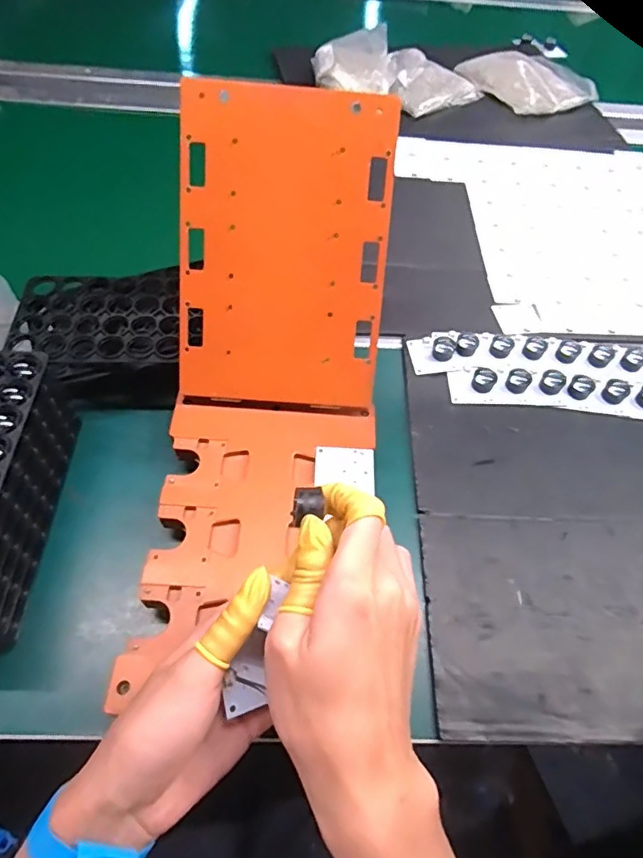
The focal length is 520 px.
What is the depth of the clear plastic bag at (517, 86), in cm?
83.5
